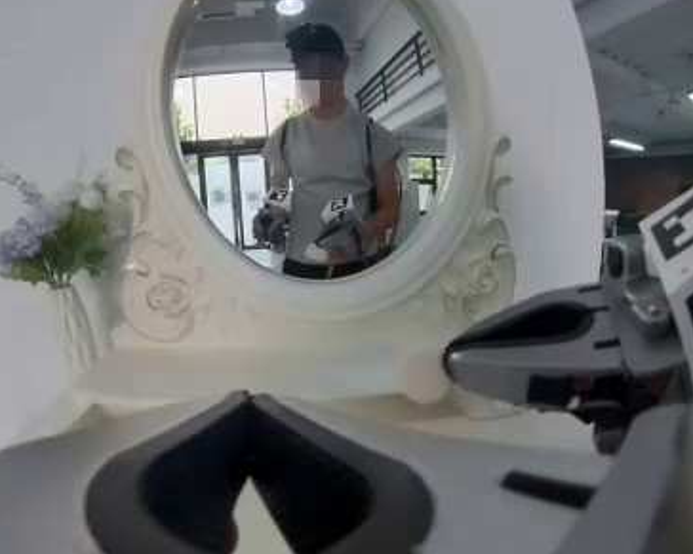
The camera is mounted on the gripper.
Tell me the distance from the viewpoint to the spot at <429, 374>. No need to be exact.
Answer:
20 cm
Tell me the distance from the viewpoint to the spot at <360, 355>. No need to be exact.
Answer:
44 cm
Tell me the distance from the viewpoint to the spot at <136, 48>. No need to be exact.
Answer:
26 cm
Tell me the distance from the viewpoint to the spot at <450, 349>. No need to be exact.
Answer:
19 cm
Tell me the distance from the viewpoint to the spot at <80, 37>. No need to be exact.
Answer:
24 cm
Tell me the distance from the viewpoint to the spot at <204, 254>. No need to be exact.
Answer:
36 cm
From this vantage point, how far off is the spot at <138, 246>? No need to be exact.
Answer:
34 cm
